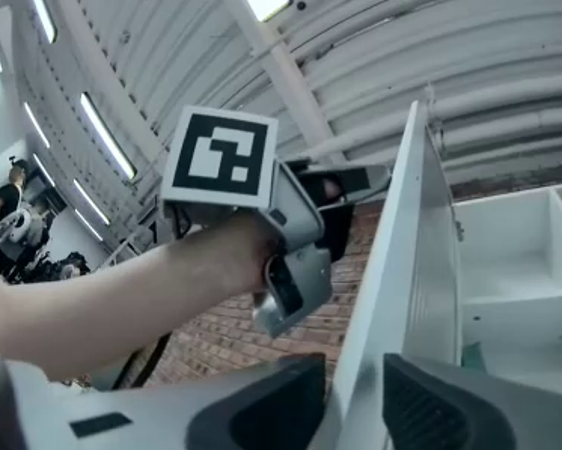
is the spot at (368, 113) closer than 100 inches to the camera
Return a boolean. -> True
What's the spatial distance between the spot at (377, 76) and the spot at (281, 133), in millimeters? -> Approximately 874 millimeters
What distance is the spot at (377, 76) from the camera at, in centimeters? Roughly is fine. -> Approximately 119 centimeters
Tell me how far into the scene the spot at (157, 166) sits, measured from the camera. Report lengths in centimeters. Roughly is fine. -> Approximately 280 centimeters
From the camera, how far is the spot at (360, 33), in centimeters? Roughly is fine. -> Approximately 109 centimeters
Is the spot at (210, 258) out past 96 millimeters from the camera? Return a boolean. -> True
